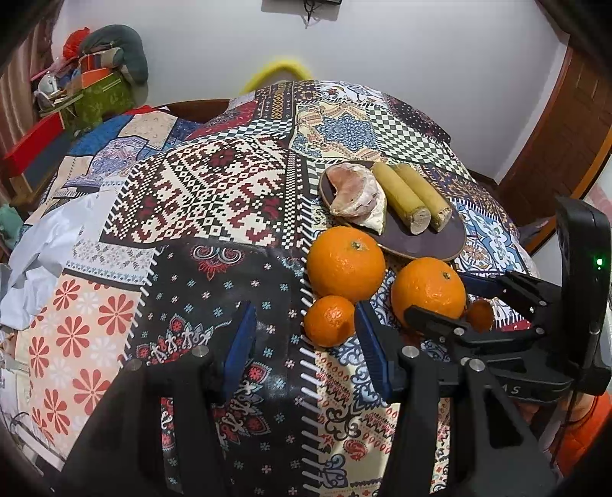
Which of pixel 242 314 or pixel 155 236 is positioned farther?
pixel 155 236

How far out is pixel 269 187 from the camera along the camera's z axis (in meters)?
0.240

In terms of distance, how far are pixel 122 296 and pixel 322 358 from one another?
181 millimetres

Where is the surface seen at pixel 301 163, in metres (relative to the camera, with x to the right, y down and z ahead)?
(-0.007, -0.116, 0.315)

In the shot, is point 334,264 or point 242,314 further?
point 334,264

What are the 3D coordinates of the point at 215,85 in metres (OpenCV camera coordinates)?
(-0.543, -0.964, 1.089)

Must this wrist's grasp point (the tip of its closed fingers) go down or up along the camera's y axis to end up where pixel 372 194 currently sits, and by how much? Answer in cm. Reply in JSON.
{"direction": "up", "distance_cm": 8.3}

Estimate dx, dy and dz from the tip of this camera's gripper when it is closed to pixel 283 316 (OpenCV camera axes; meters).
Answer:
(-0.016, 0.015, 0.032)

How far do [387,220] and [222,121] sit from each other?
42.4cm

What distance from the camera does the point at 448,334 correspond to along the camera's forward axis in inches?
4.73

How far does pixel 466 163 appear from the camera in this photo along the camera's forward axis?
5.412 ft

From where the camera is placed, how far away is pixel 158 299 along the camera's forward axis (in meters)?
0.159

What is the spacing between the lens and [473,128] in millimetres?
1350

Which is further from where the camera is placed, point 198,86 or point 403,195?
point 198,86

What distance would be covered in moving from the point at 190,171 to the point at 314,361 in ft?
0.818

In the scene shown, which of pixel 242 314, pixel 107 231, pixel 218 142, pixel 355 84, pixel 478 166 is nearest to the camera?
pixel 242 314

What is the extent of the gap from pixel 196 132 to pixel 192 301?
429 millimetres

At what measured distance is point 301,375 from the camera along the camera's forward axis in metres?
0.138

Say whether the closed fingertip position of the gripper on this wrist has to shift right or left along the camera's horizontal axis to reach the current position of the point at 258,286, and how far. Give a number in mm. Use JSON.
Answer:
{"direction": "left", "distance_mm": 36}

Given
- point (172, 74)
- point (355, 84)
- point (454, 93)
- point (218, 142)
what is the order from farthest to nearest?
point (454, 93) > point (172, 74) > point (355, 84) > point (218, 142)

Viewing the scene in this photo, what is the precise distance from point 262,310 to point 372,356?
96 mm

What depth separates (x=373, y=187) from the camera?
0.215m

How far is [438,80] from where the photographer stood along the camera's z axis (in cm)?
107.7

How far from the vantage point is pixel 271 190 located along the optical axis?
0.239 meters

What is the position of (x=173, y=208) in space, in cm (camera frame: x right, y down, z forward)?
(-14.2, -4.1, 22.0)

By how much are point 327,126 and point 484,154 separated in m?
1.998

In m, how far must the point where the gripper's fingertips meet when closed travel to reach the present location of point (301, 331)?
0.040
